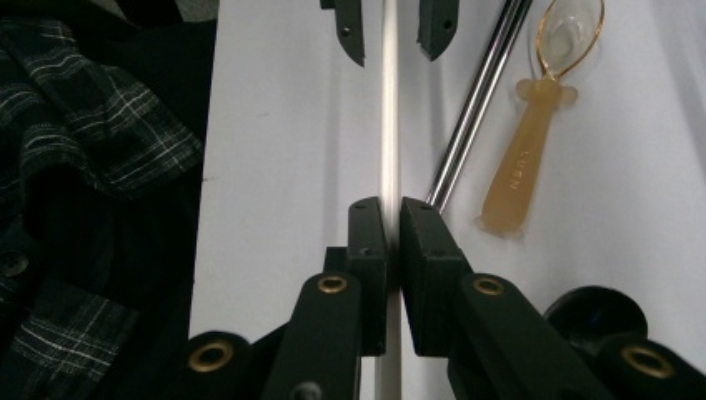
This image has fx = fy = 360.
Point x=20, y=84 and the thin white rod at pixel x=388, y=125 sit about 0.29 metres from each other.
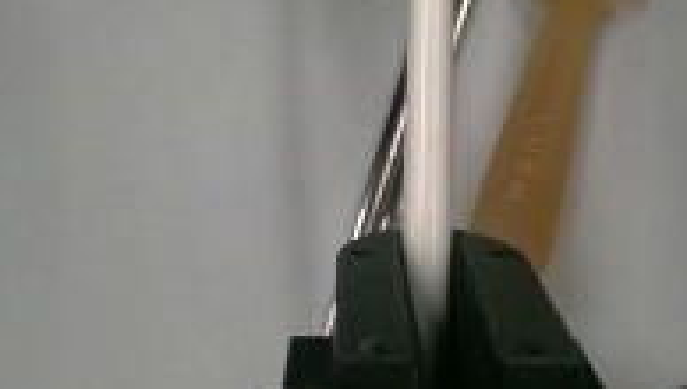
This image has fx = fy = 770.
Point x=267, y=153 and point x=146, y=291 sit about 0.04 metres from each other.
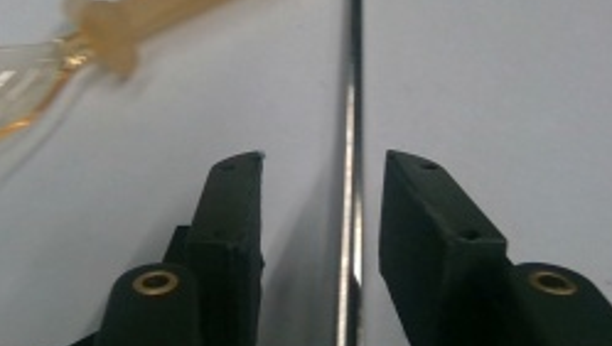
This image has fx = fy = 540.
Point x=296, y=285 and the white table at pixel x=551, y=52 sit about 0.11 metres from each other.
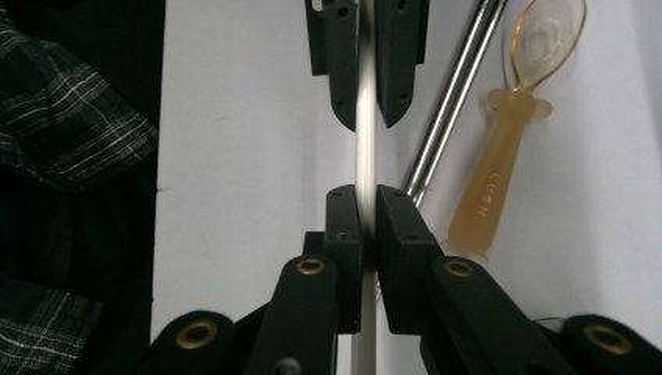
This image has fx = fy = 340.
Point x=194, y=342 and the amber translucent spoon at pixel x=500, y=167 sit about 0.14 metres from each other.
